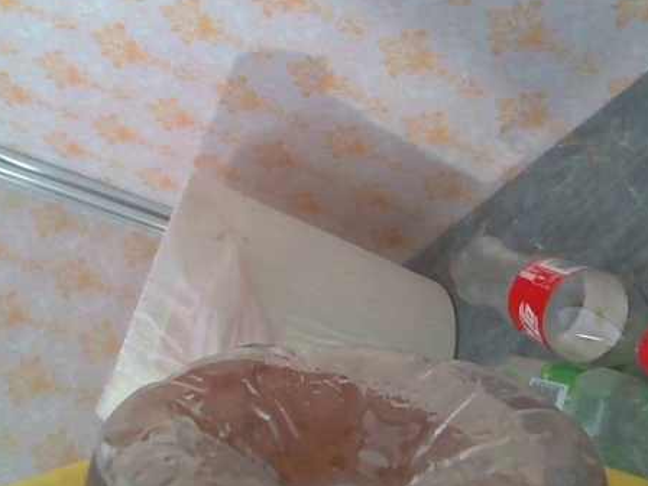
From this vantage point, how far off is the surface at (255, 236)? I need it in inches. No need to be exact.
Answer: ~20 in.
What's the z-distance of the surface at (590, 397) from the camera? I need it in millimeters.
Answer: ~297 mm.
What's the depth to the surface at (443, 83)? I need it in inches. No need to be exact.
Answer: ~20 in.
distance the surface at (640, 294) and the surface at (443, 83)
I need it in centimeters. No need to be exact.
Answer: ~26 cm.
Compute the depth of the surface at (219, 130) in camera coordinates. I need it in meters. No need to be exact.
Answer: ~0.65 m.
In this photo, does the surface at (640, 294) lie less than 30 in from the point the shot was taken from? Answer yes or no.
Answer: Yes.
